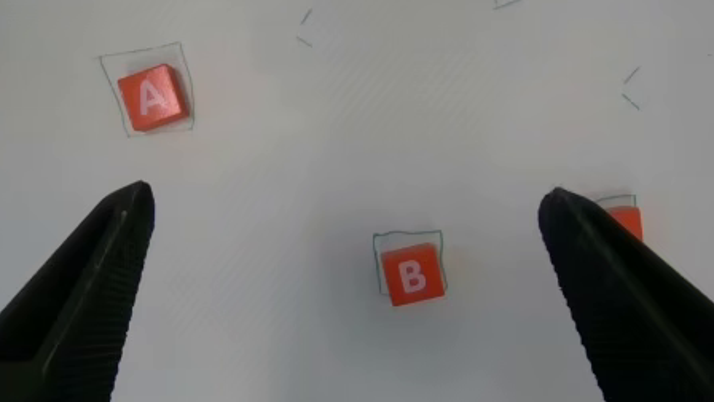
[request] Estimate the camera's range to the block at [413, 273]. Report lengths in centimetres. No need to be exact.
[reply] 29 centimetres
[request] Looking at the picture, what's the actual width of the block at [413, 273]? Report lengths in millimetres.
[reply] 31 millimetres
